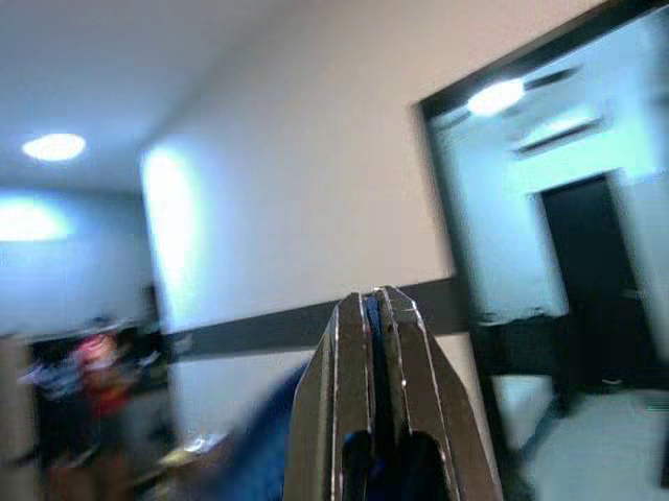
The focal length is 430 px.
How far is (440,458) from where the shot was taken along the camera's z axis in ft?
0.202

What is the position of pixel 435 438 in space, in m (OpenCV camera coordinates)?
(0.015, 0.029, 0.064)

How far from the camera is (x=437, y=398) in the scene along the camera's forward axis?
70 millimetres

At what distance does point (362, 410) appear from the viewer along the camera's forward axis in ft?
0.215

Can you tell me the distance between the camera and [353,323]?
0.264ft

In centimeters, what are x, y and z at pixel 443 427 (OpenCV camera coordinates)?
(1.6, 2.7, 6.5)

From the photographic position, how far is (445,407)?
0.069m

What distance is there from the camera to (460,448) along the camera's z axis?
0.207 feet

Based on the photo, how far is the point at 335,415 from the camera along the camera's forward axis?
0.065 metres

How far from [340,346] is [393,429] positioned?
0.016m

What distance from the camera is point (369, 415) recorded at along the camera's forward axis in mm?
65

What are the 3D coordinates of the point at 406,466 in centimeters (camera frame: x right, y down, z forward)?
(1.0, 3.3, 6.5)

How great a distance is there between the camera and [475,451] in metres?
0.063
